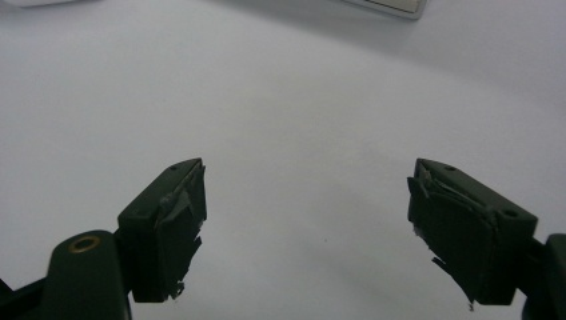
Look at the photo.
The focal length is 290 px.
**Question:** How far is the spot at 419,82 away from the spot at 490,223? In m, please. No need to be exact. Reply in plain English.
**Answer:** About 0.16 metres.

**Question:** How far is the spot at 517,68 away from the spot at 246,122? In m, please. No need to be exact. Reply in plain English.
**Answer:** About 0.19 metres.

**Question:** How far is the spot at 318,87 away from the spot at 406,240? In m, please. No need to be exact. Reply in plain English.
**Answer:** About 0.12 metres.

**Question:** What's the z-distance of the spot at 246,122 from the camera? In m, please. No need to be exact. Reply in plain English.
**Answer:** 0.20 metres.

**Question:** Depth check: is the spot at 318,87 in front of the spot at 406,240 from the camera's point of view?
**Answer:** nope

**Question:** How far does the spot at 419,82 lie from the point of view of this shot? In m, please. No need to be exact. Reply in plain English.
**Answer:** Somewhere near 0.20 metres.

**Question:** What's the range from the camera to the spot at 246,227? In m, please. No need to be exact. Reply in plain English.
**Answer:** It's 0.17 metres away.

